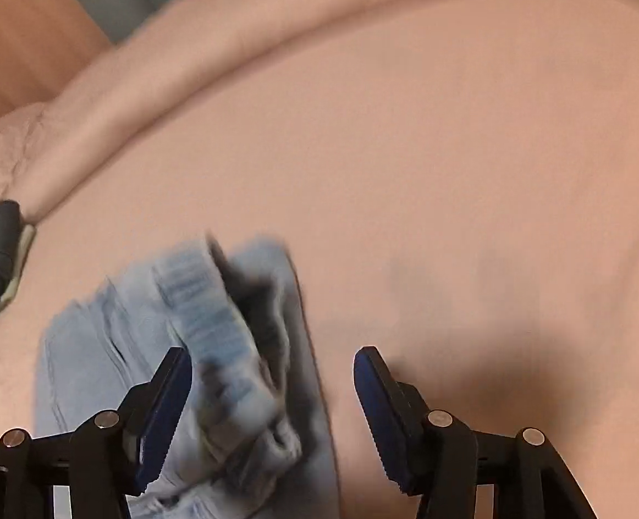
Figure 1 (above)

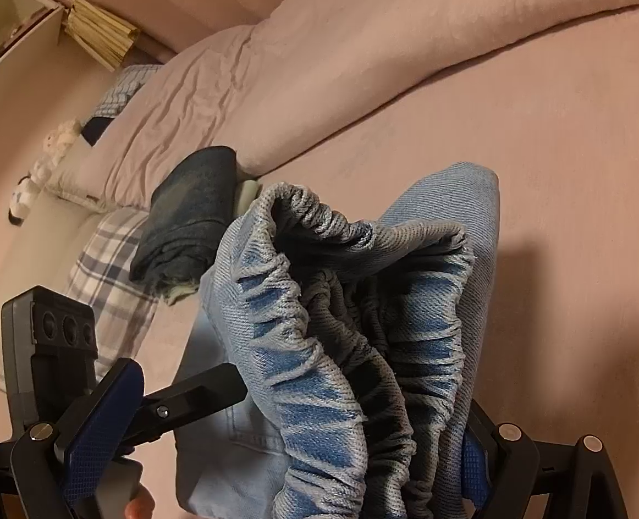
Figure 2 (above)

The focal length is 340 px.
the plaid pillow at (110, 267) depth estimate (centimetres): 63
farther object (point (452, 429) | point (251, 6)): point (251, 6)
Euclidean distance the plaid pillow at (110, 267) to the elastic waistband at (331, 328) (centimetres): 71
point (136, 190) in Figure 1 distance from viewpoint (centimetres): 36
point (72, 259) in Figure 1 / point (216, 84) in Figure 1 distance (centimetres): 30
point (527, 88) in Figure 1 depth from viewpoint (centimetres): 23
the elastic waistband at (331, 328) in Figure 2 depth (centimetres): 9
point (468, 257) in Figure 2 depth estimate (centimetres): 9
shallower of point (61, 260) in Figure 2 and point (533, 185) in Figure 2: point (533, 185) in Figure 2
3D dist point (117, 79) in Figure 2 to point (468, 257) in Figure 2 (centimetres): 133
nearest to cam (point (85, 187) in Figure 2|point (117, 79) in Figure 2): point (85, 187) in Figure 2
